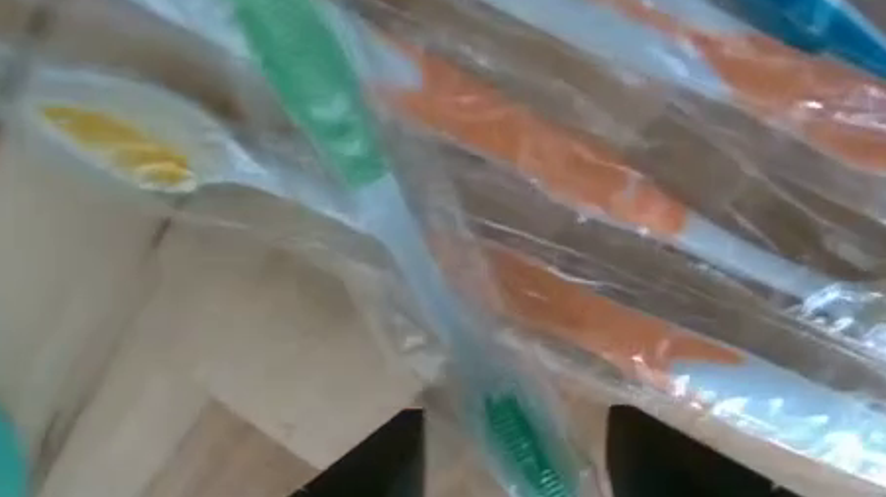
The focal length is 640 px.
How far is the wrapped green brush at 503,448 from the fingertips, broken down into sideways, up-down and forward-back? [metres] Just the number. Count right and up and forward as positive.
-0.003, -0.013, 0.014
